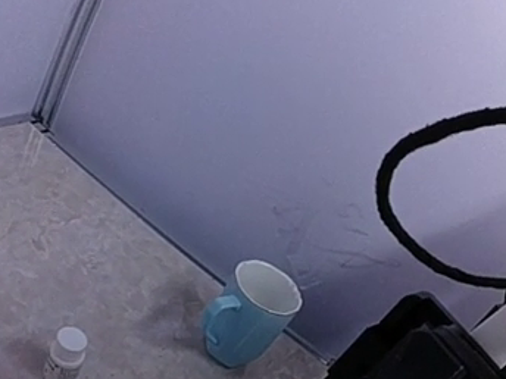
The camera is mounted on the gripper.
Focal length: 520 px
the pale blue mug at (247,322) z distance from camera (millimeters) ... 540
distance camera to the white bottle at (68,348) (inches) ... 16.3
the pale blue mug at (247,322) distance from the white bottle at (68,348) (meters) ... 0.193
